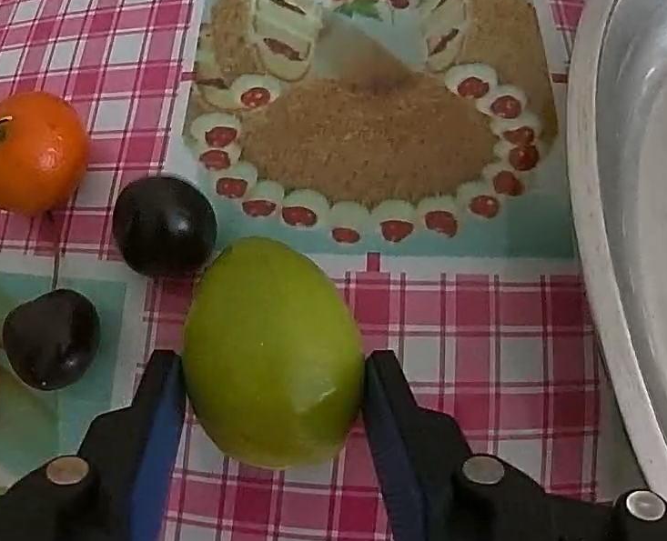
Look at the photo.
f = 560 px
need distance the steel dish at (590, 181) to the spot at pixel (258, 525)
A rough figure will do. about 11 cm
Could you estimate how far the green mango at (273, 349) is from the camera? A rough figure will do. about 11 cm
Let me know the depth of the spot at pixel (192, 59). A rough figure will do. about 17 cm
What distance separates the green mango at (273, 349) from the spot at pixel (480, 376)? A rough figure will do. about 6 cm
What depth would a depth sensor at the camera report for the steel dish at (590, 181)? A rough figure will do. about 11 cm
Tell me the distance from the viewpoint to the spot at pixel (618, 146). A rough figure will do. about 14 cm
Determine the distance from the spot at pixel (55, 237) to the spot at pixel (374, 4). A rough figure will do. about 12 cm
